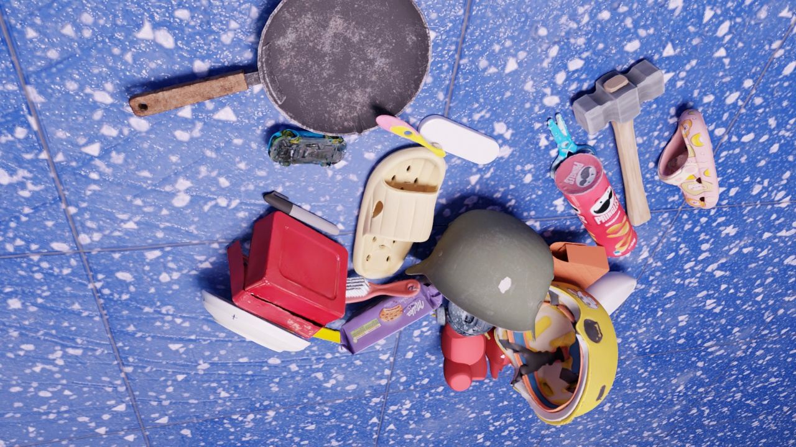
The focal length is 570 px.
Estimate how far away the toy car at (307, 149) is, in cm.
74.7
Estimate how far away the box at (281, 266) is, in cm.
83.8
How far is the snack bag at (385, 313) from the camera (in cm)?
97.9
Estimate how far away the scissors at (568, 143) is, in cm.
86.7
